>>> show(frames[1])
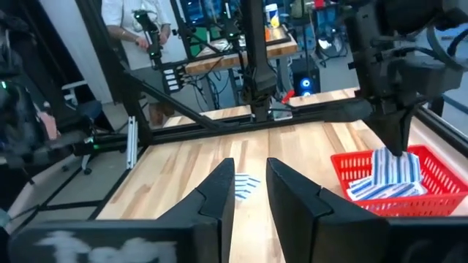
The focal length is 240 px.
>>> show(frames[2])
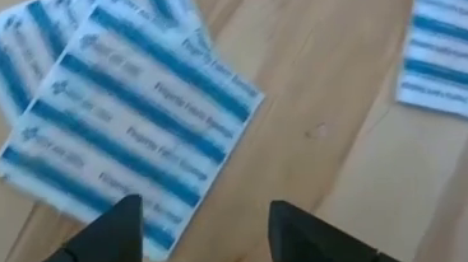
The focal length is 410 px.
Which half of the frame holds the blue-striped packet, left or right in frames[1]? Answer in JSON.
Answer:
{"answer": "right"}
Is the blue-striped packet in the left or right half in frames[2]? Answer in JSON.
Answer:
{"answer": "left"}
